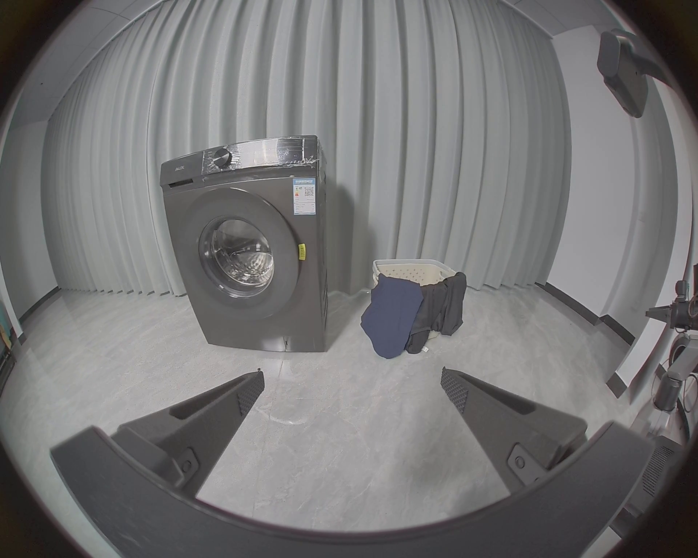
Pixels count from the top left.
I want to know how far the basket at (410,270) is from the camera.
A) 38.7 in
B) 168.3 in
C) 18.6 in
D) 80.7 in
A) 38.7 in
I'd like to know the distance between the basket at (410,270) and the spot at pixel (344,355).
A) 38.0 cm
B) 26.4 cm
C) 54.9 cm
C) 54.9 cm
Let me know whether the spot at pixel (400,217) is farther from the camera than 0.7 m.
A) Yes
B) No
A) Yes
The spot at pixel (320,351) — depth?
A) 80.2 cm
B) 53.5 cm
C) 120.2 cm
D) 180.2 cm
A) 80.2 cm
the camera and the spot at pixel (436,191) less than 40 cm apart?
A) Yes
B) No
B) No
